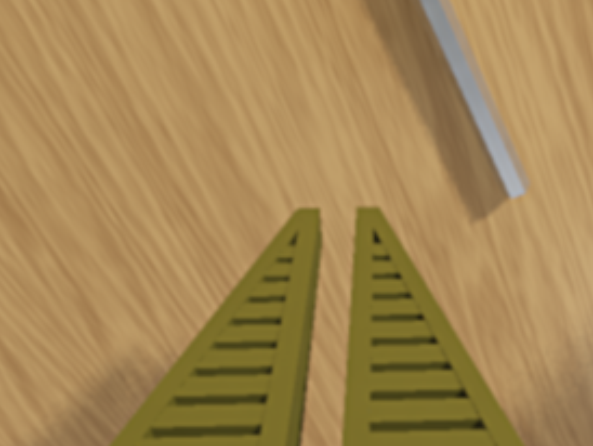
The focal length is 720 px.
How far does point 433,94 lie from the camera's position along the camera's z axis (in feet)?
0.529

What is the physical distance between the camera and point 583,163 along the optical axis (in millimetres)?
167

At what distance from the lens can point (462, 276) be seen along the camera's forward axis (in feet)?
0.626

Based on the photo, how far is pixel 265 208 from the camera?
0.185 meters

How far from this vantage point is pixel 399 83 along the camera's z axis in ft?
0.528
